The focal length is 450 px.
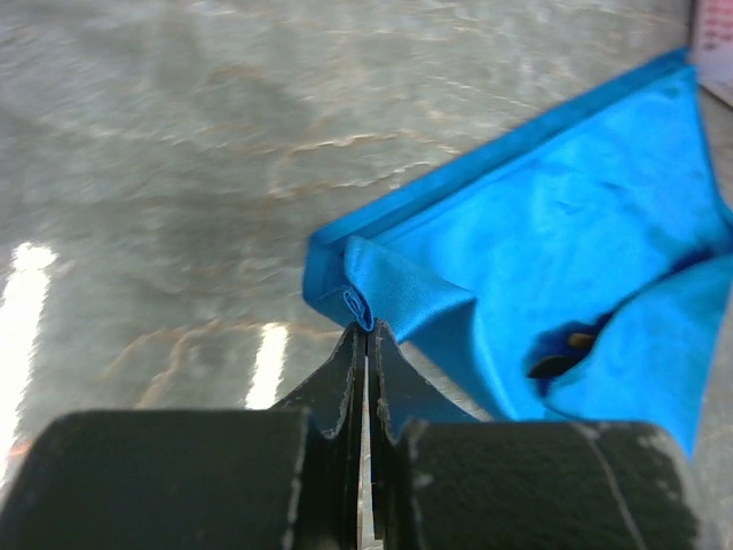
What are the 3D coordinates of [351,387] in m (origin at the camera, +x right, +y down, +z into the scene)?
(-0.004, 0.023, 0.091)

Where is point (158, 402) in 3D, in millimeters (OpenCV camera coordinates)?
(-90, 53, 186)

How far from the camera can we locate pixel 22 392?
0.16m

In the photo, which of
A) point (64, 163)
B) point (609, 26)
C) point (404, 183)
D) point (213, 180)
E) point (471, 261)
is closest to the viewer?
point (64, 163)

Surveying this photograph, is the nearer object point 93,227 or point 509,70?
point 93,227

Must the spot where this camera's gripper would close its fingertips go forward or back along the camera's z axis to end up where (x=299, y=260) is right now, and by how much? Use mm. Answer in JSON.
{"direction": "forward", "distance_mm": 66}

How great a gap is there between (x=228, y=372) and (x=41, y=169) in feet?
0.35

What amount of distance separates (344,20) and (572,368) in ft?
0.83

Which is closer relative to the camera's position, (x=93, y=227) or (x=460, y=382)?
(x=93, y=227)

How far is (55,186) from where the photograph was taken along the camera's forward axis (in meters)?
0.17

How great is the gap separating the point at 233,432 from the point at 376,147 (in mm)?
216

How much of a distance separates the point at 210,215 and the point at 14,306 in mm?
78

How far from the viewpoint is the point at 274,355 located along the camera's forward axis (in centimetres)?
21.0

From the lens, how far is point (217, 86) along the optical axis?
19.5 centimetres

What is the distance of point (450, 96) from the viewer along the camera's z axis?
258mm

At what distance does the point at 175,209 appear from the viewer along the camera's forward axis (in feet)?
0.62

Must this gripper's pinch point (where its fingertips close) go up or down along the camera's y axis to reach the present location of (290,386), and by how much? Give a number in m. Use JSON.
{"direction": "down", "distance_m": 0.034}

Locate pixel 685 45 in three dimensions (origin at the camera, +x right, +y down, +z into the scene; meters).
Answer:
(0.267, -0.198, 0.380)

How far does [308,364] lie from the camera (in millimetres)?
219

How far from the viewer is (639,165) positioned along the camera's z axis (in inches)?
13.69

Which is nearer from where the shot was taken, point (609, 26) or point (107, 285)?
point (107, 285)

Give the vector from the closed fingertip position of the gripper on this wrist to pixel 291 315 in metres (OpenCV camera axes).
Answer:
(-0.037, 0.000, 0.065)

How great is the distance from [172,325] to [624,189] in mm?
326

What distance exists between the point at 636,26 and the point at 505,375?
0.29m

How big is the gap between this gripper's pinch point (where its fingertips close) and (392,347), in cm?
3.2

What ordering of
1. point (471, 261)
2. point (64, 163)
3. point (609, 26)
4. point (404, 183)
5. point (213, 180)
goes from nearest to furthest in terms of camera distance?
point (64, 163), point (213, 180), point (404, 183), point (471, 261), point (609, 26)

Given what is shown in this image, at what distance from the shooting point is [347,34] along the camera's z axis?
22.5 centimetres
